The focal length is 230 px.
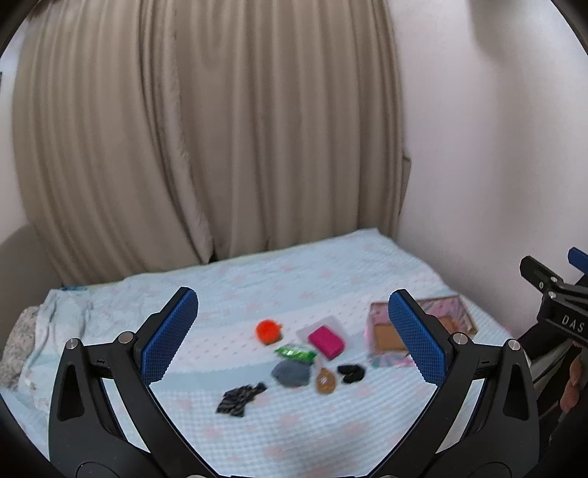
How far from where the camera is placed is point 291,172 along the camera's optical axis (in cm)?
102.6

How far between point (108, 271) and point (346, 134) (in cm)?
142.5

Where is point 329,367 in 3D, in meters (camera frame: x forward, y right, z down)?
(0.564, 0.106, 0.404)

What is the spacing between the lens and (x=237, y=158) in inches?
35.60

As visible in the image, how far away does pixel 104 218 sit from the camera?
2.581 feet

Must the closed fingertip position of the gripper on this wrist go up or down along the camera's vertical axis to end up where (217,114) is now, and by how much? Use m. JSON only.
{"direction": "up", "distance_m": 0.511}

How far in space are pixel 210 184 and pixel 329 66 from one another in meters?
0.771

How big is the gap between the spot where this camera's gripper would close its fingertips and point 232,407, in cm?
54.1

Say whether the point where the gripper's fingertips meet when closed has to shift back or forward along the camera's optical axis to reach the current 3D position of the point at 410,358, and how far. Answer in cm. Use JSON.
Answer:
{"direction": "forward", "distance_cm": 35.8}

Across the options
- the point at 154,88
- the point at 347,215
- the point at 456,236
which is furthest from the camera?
the point at 347,215

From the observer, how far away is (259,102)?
0.840 m

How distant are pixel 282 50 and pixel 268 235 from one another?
0.914 m

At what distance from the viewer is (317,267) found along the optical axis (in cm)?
97.6

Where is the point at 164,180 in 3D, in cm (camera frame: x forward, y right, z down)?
(83.9, -55.0, -20.5)

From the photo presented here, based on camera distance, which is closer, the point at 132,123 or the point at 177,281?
the point at 132,123

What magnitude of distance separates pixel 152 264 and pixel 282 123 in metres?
0.908

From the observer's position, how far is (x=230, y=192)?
3.257ft

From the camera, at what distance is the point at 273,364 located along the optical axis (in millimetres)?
585

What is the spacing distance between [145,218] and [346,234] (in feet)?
3.449

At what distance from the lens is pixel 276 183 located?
1022 mm

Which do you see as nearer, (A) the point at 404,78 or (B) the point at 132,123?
(B) the point at 132,123

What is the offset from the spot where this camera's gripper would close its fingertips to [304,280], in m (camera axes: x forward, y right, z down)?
(0.790, 0.045, 0.181)

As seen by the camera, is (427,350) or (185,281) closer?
(427,350)

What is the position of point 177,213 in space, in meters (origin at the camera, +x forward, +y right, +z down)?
(0.945, -0.531, -0.071)

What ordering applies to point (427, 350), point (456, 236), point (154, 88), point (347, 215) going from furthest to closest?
point (347, 215), point (456, 236), point (154, 88), point (427, 350)

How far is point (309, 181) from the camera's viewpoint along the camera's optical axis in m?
1.063

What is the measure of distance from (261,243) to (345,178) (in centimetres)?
54.6
